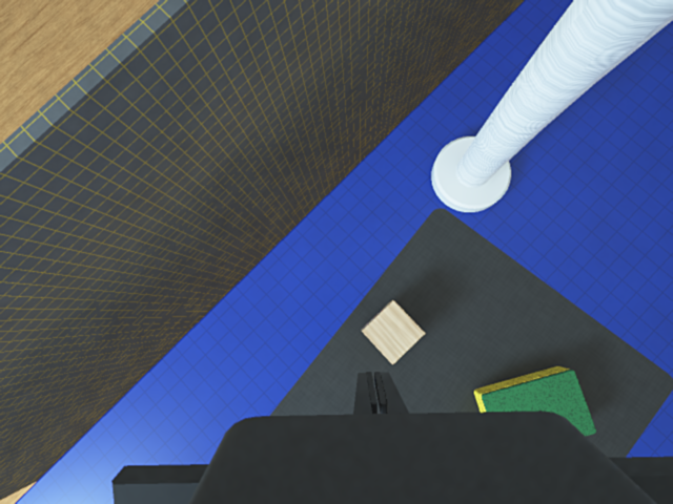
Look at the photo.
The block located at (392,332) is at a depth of four hundred twenty-five millimetres.
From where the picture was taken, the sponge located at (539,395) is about four hundred twenty-one millimetres away.
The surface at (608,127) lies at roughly four hundred ninety-four millimetres from the camera.
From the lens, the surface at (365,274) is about four hundred eighty-four millimetres away.
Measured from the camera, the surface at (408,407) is four hundred fifty-eight millimetres away.
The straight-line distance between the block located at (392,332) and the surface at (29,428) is seven hundred eighty-two millimetres.
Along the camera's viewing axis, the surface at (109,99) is three hundred sixty-six millimetres out.
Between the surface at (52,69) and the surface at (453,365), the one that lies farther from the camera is the surface at (52,69).
